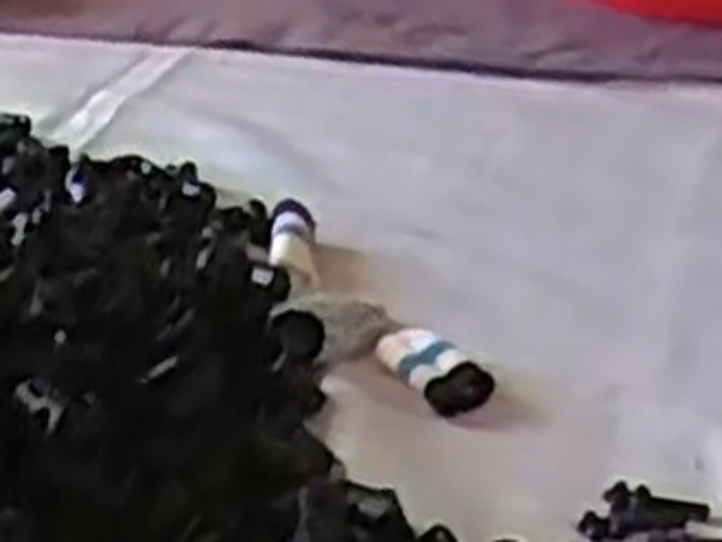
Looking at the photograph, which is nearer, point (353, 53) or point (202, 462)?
point (202, 462)

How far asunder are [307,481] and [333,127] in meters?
0.26

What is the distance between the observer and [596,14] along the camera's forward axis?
0.72 m

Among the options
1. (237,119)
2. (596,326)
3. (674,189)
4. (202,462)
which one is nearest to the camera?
(202,462)

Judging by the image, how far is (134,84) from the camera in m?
0.75

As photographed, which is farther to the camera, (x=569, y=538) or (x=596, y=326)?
(x=596, y=326)

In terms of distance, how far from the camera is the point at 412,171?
25.68 inches

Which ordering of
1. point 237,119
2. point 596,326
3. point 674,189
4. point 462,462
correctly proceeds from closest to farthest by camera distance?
point 462,462
point 596,326
point 674,189
point 237,119

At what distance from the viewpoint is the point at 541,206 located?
615 millimetres

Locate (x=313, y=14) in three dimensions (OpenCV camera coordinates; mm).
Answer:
(-22, -123, 762)

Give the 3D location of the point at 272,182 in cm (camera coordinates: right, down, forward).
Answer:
(-3.6, -3.7, 66.1)

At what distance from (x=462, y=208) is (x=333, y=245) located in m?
0.05

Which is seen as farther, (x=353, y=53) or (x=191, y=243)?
(x=353, y=53)

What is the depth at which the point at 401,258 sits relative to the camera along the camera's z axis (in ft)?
1.98

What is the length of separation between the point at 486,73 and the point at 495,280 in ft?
0.51

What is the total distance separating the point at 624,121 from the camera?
660 mm

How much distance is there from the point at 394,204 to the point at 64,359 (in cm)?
21.0

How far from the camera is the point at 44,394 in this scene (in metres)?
0.43

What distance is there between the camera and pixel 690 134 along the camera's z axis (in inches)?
25.46

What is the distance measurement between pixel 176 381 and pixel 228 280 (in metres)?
0.09

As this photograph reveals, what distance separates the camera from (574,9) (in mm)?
718

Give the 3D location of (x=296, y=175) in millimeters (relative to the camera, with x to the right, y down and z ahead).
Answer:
(-27, -39, 665)

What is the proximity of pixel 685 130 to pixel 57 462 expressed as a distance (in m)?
0.33
